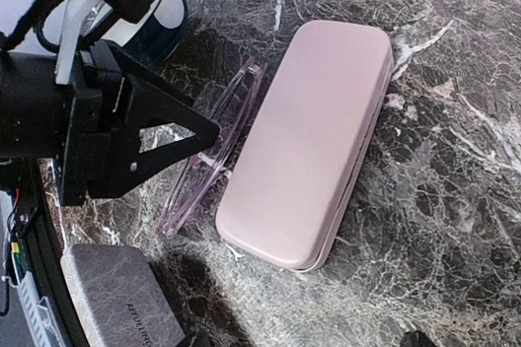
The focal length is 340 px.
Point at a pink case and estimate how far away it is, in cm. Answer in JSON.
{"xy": [280, 212], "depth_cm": 19.2}
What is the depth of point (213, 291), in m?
0.228
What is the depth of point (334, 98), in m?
0.199
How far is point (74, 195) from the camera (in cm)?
14.1
